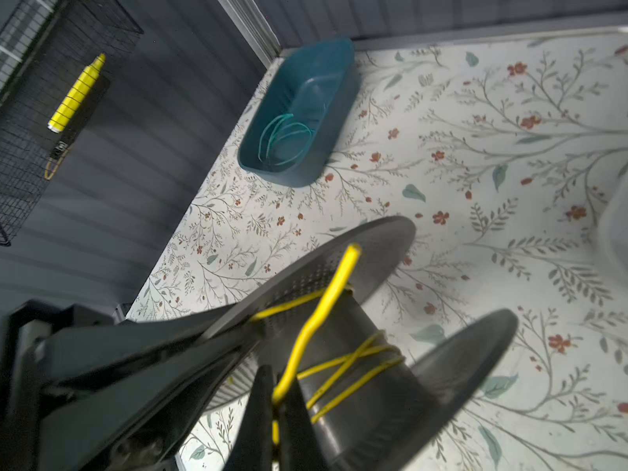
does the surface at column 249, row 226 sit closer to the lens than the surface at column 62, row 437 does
no
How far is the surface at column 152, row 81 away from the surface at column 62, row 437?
24.5 inches
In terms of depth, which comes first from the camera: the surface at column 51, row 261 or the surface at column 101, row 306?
the surface at column 51, row 261
